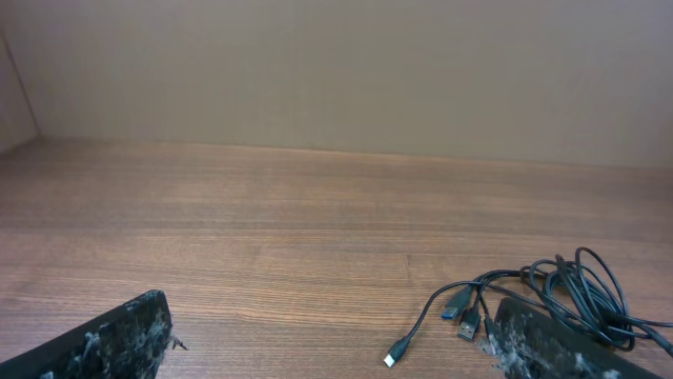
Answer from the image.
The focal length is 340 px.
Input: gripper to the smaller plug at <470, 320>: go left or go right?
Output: Right.
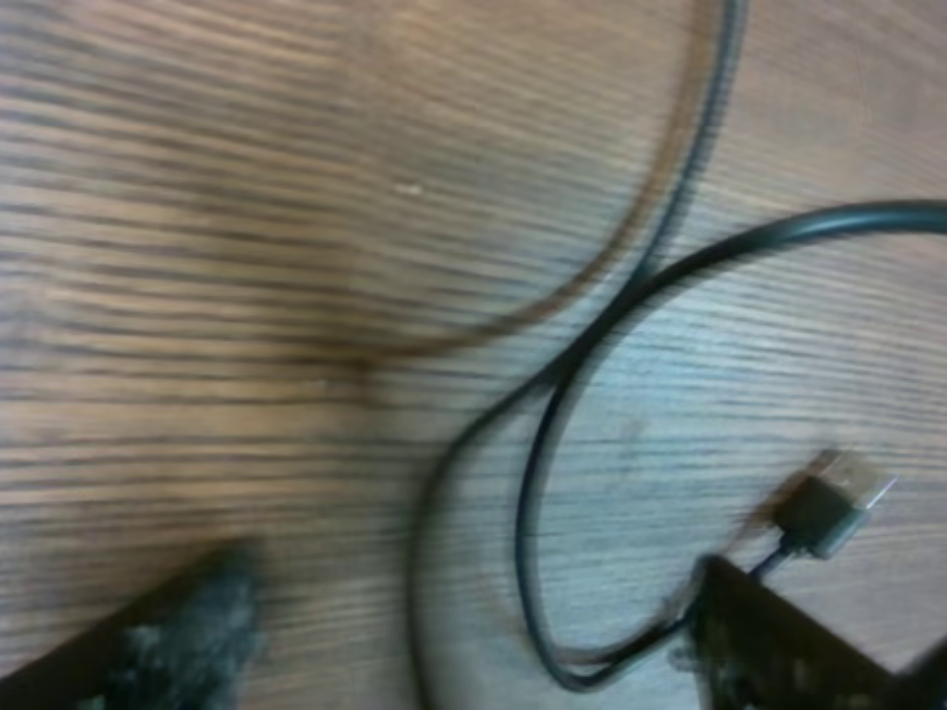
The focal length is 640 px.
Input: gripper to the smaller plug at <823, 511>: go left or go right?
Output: Right.
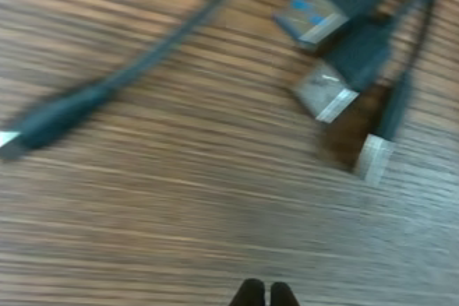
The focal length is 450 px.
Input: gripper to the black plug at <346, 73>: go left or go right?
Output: Right.
